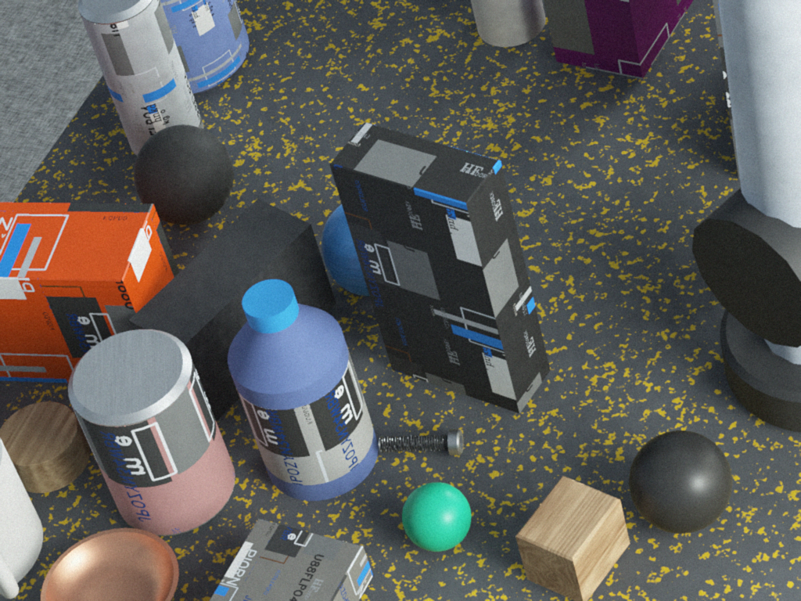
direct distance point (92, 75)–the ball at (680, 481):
6.2 feet
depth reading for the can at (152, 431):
4.7 feet
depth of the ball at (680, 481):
4.5 feet
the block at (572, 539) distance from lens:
4.5 feet
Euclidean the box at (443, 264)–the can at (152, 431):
0.6 feet
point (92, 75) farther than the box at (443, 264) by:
5.6 feet
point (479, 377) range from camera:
4.9 feet
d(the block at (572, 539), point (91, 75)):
6.2 feet
